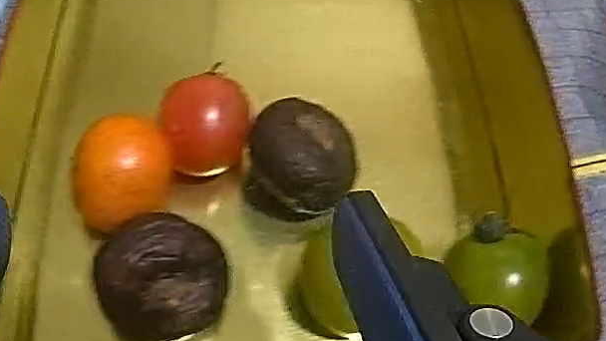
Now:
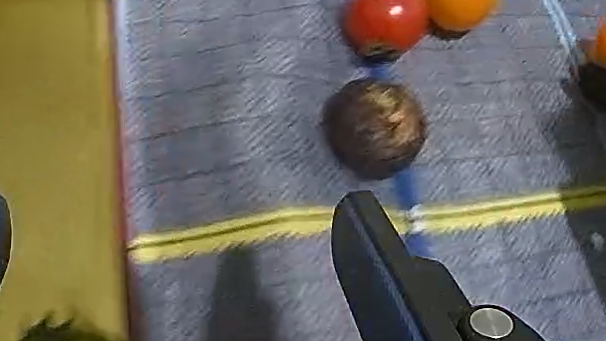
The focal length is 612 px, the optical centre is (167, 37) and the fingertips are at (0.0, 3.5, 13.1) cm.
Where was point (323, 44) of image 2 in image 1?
[605, 38]
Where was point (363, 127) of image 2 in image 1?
out of view
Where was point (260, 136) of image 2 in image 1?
[581, 99]
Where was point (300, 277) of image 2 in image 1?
out of view
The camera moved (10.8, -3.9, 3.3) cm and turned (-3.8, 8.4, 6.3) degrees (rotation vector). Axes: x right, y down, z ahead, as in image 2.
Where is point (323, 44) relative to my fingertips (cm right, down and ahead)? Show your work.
In image 1: (605, 38)
Lens distortion: too large to triangulate
Estimated depth ≈ 22.9 cm
Right of the camera ≈ 6.0 cm
Down from the camera ≈ 0.2 cm
From the fingertips = (right, down, depth) - fingertips = (6.0, 0.2, 22.9) - (0.0, 3.5, 13.1) = (6.0, -3.3, 9.8) cm
Between the fingers? no
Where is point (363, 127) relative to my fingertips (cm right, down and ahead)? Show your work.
In image 1: out of view, so can't triangulate
Estimated depth ≈ 19.2 cm
Right of the camera ≈ 6.4 cm
Down from the camera ≈ 2.9 cm
From the fingertips = (right, down, depth) - fingertips = (6.4, 2.9, 19.2) - (0.0, 3.5, 13.1) = (6.4, -0.6, 6.1) cm
Between the fingers? no
